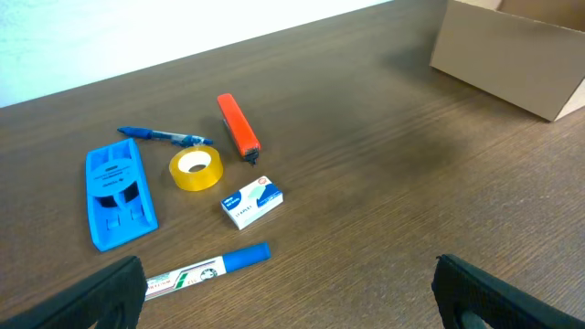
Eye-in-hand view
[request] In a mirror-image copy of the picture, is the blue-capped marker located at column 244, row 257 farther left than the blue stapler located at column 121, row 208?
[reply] yes
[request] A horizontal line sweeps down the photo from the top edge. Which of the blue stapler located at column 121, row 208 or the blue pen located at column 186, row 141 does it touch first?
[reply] the blue pen
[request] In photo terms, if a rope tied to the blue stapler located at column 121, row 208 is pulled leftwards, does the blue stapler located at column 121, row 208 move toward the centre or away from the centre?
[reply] away from the centre
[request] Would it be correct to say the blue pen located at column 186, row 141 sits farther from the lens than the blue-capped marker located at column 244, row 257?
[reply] yes
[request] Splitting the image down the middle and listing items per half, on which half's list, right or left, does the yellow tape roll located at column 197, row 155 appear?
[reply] left
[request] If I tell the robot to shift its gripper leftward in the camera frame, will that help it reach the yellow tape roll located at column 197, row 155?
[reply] yes
